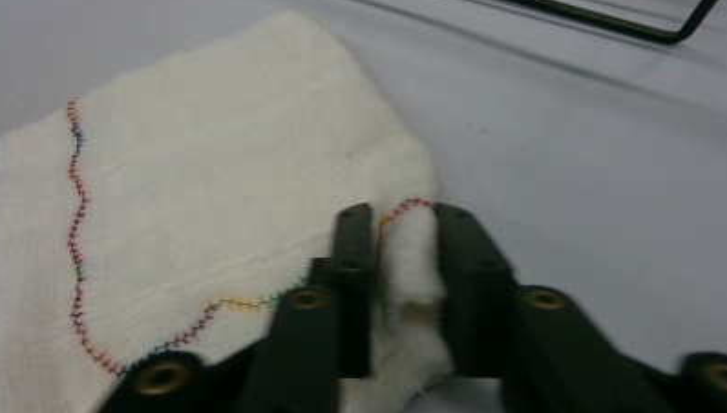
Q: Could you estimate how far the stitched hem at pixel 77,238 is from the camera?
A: approximately 0.108 metres
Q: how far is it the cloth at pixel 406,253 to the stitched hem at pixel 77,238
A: approximately 0.090 metres
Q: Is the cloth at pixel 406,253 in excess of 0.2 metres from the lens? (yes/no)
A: no
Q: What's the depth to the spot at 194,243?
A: approximately 0.099 metres
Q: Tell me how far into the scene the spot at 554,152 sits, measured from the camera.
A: approximately 0.129 metres
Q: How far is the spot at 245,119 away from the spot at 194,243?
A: approximately 0.048 metres
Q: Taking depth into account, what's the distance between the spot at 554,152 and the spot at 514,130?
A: approximately 0.015 metres
